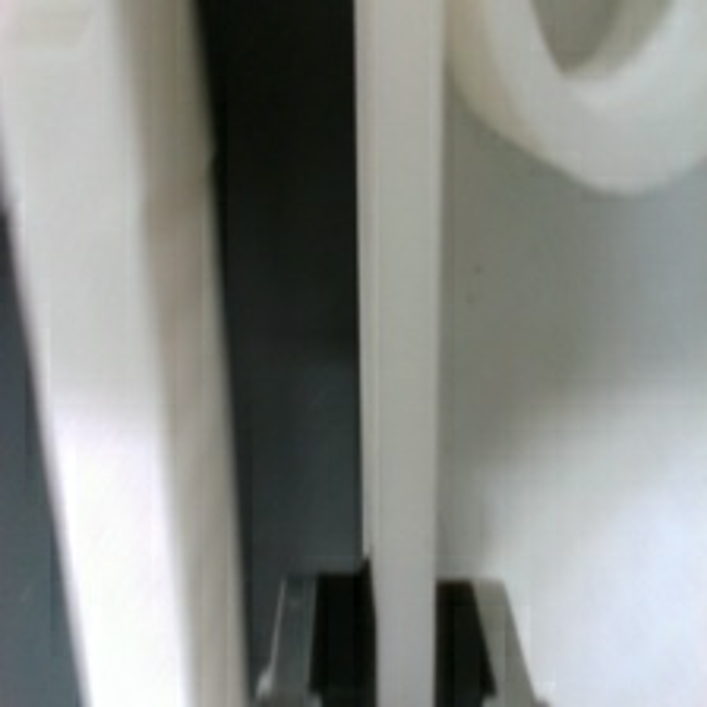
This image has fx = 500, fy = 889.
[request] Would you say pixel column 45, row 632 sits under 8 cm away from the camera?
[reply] no
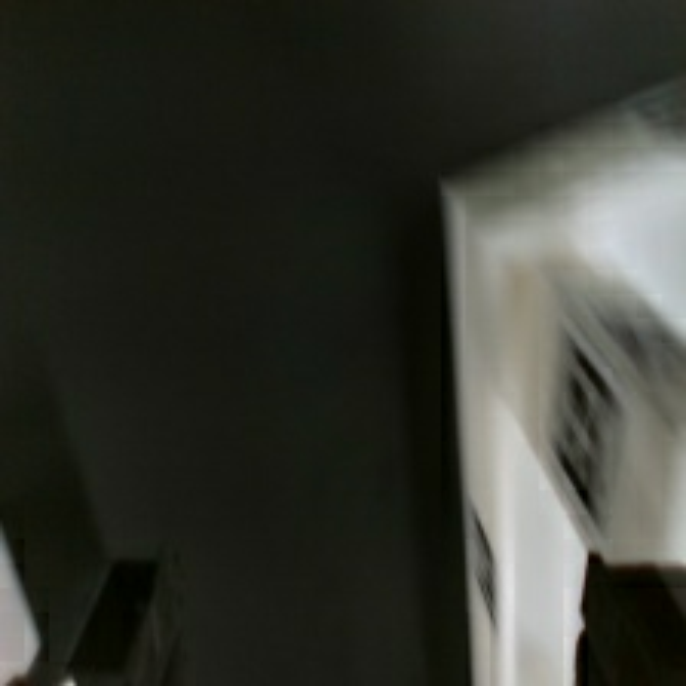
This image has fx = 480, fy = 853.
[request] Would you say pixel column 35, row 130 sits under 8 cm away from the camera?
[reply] no
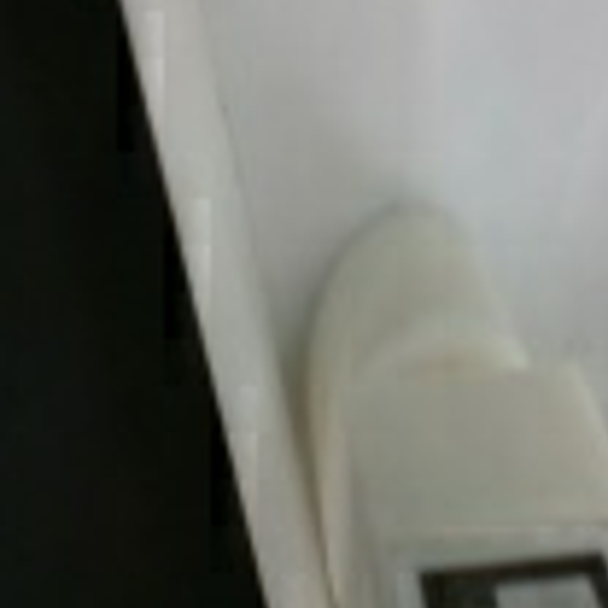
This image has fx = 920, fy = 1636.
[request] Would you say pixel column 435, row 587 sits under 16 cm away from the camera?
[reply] yes
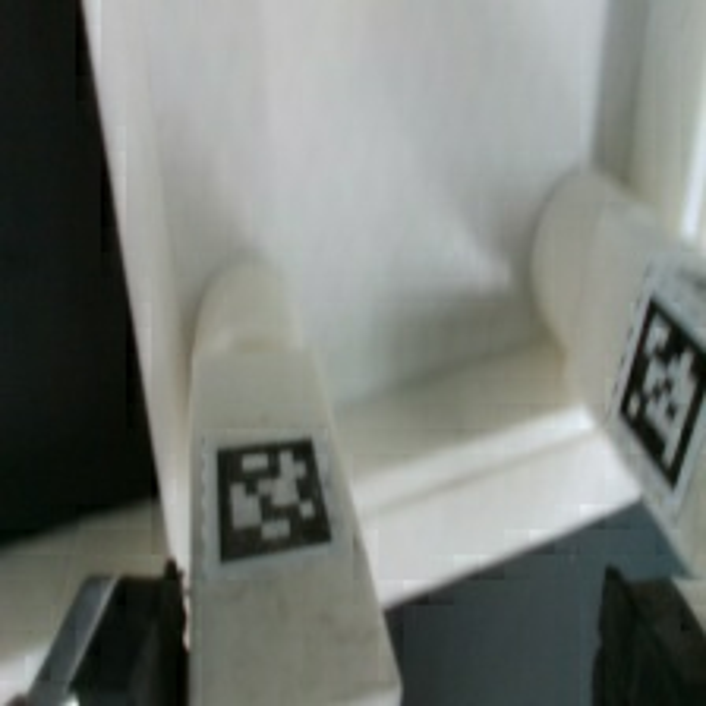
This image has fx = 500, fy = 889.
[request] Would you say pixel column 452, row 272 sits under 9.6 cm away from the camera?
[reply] no
